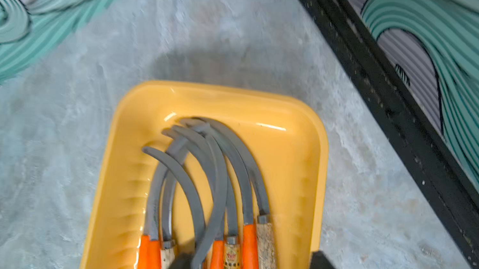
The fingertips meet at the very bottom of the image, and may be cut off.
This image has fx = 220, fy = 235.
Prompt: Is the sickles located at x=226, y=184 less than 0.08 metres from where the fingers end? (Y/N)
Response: N.

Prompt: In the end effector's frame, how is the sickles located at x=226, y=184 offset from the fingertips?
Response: 0.028 metres to the left, 0.086 metres down, 0.166 metres forward.

